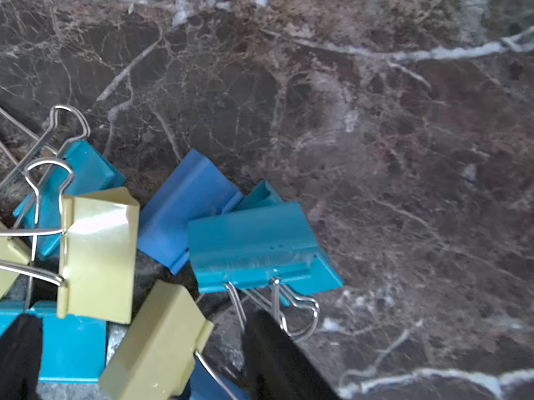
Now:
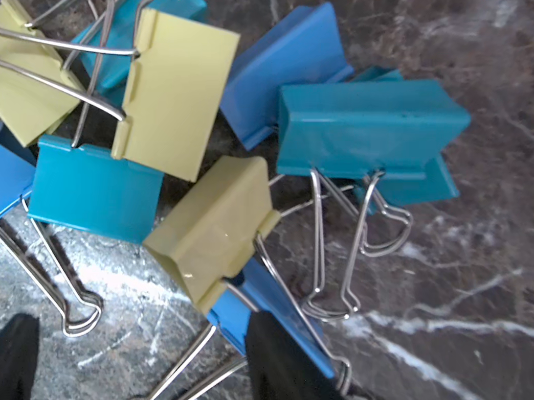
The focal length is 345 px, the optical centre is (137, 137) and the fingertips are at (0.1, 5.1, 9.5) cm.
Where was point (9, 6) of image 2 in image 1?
out of view
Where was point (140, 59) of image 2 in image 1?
[67, 234]
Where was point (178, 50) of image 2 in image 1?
[94, 225]
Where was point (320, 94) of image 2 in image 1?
[214, 231]
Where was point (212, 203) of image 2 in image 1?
[147, 338]
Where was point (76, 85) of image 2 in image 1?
[21, 251]
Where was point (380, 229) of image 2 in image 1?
[296, 317]
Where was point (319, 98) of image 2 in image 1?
[212, 236]
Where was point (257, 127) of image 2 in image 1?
[179, 254]
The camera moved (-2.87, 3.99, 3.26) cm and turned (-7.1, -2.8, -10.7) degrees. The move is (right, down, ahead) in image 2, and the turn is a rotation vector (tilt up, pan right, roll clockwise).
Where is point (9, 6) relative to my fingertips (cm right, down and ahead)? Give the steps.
Same point in image 1: out of view, so can't triangulate
Estimated depth ≈ 13.9 cm
Right of the camera ≈ -5.2 cm
Down from the camera ≈ -4.9 cm
From the fingertips = (right, down, depth) − fingertips = (-5.2, -4.9, 13.9) − (0.1, 5.1, 9.5) = (-5.3, -10.0, 4.4) cm
Would closing now pinch that exact spot? no
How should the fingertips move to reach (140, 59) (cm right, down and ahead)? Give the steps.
Same point in image 1: (67, 234)
Lens distortion: small, but non-square pixels can throw off triangulation
Estimated depth ≈ 11.9 cm
Right of the camera ≈ 0.1 cm
Down from the camera ≈ -2.5 cm
From the fingertips = (right, down, depth) − fingertips = (0.1, -2.5, 11.9) − (0.1, 5.1, 9.5) = (0.0, -7.6, 2.4) cm
Would closing now pinch that exact spot? no
